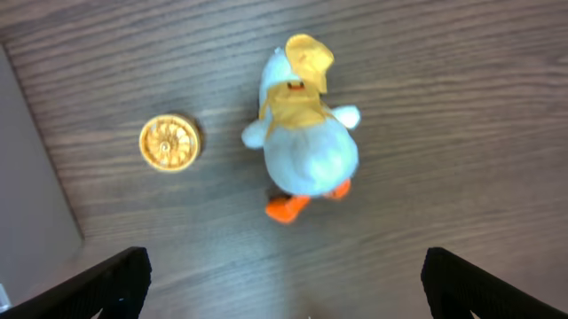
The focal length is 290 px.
If I'm looking through this camera, how far away is the spot at pixel (516, 259)?
=> 34.4 cm
How long would a straight line from the spot at pixel (90, 45) to the spot at pixel (374, 167) be?
=> 28.9 cm
am i right that the spot at pixel (435, 251) is further from camera than the spot at pixel (178, 157)
=> no
Need depth of the spot at pixel (90, 45) from the camera.
=> 24.8 cm
does the camera sit more than 15 cm from the spot at pixel (374, 167)
=> yes
What depth does the camera see the spot at pixel (327, 42) at?
=> 26.6 cm
Give the depth of the spot at pixel (179, 275) relative to the camera.
=> 30.6 cm
